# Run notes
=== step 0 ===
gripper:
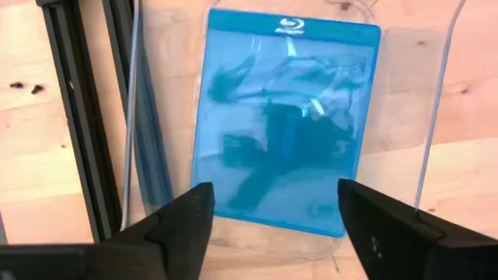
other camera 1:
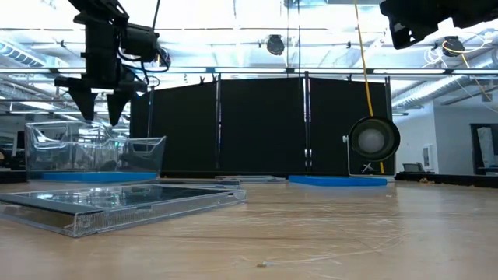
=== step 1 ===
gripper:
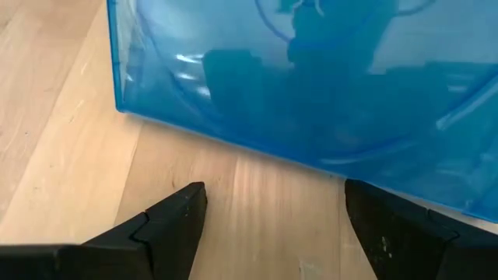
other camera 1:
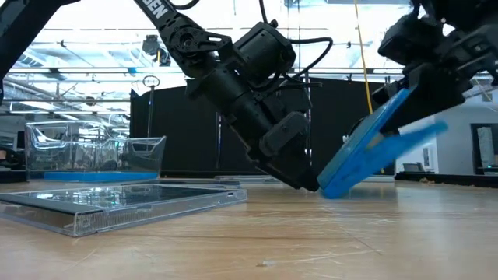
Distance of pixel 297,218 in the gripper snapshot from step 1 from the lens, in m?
about 0.096 meters
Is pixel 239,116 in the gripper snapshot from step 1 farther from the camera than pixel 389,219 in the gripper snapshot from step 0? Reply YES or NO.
YES
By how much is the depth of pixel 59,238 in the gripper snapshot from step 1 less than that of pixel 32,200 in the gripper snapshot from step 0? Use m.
0.147 meters
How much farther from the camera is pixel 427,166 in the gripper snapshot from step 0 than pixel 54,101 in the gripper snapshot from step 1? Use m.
0.105 meters
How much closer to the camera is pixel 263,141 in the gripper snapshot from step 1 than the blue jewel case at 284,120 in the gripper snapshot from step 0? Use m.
0.098 meters
